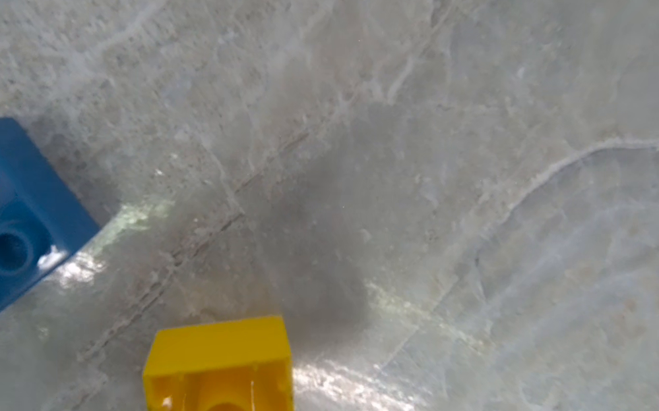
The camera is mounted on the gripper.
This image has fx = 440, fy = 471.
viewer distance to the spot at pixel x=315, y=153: 112 millimeters
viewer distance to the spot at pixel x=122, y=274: 107 millimeters
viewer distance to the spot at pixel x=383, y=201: 119 millimeters
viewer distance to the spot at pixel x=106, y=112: 99 millimeters
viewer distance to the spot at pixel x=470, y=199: 124 millimeters
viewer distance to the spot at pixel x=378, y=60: 111 millimeters
